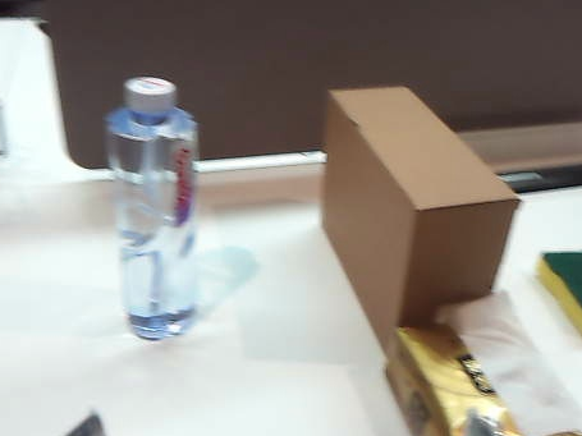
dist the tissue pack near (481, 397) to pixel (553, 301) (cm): 24.3
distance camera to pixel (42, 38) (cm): 121.5
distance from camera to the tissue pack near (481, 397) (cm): 42.1
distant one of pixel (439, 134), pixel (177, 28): pixel (177, 28)
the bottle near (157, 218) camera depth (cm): 47.3
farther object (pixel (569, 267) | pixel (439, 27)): pixel (439, 27)
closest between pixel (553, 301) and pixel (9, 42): pixel (553, 301)
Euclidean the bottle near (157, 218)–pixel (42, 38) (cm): 91.4
